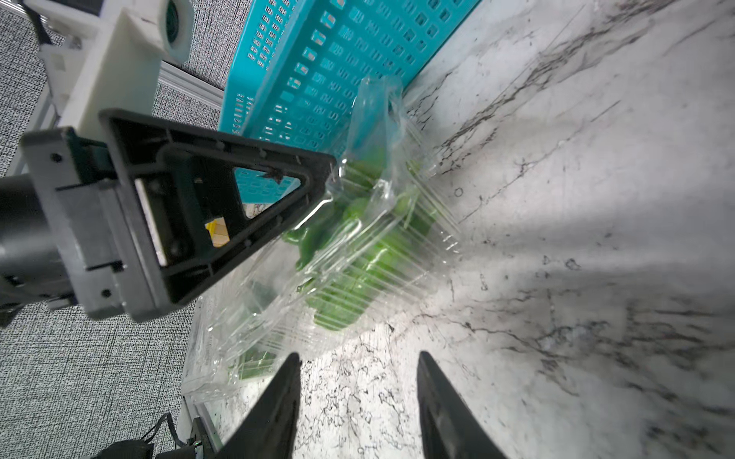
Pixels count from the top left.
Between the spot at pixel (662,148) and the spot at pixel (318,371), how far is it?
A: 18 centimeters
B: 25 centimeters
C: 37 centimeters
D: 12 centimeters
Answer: B
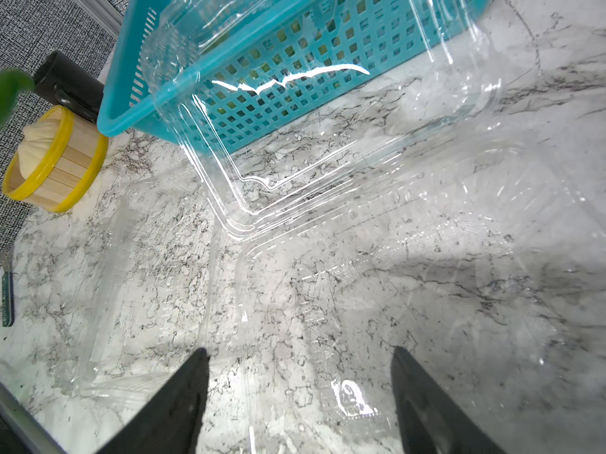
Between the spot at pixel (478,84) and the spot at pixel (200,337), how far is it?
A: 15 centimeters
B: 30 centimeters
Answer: B
